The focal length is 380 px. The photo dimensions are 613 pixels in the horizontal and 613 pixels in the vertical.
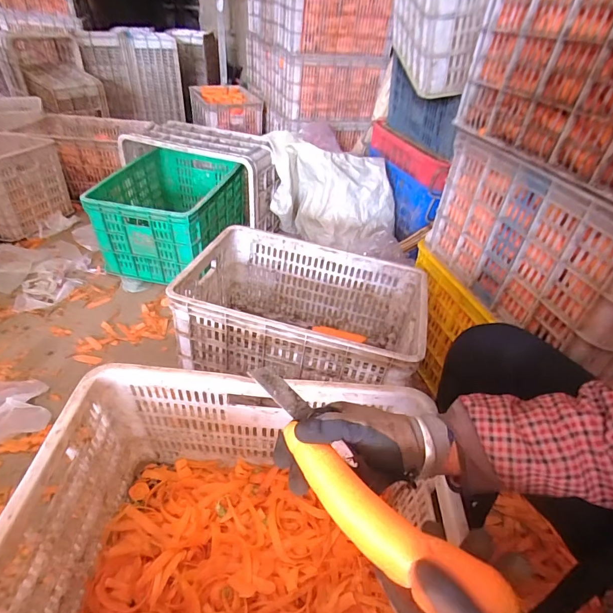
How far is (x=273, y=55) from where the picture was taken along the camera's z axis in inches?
91.42

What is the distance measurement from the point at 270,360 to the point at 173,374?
0.234m

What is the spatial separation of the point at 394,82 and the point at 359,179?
19.19 inches

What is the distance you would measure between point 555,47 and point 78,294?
124.3cm

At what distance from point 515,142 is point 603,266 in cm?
26.3

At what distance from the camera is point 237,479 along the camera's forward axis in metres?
0.681

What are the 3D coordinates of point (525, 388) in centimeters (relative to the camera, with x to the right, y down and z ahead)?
(27.5, 10.6, 48.6)

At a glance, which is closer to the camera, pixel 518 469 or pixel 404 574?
pixel 404 574

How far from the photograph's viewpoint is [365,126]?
213.9cm

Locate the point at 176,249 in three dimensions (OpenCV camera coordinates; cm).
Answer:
(-39.4, -16.5, 115.7)

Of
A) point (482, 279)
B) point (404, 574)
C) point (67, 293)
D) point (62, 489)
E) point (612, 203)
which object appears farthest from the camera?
point (67, 293)

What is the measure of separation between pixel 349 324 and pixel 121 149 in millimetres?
1033

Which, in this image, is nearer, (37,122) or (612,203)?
(612,203)

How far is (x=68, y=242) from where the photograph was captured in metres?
1.409

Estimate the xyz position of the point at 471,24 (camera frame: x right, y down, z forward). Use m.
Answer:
(0.392, -0.667, 1.002)

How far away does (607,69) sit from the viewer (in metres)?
0.552

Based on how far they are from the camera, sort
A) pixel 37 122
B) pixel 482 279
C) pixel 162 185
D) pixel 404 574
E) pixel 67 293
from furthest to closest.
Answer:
1. pixel 37 122
2. pixel 162 185
3. pixel 67 293
4. pixel 482 279
5. pixel 404 574

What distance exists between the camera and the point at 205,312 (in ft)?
2.367

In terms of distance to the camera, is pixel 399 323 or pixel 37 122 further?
pixel 37 122

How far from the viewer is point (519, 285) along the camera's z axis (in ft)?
2.313

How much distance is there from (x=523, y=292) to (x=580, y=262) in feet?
0.383

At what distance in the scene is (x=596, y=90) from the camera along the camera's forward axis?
56.7cm

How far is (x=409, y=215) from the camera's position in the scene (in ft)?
4.735
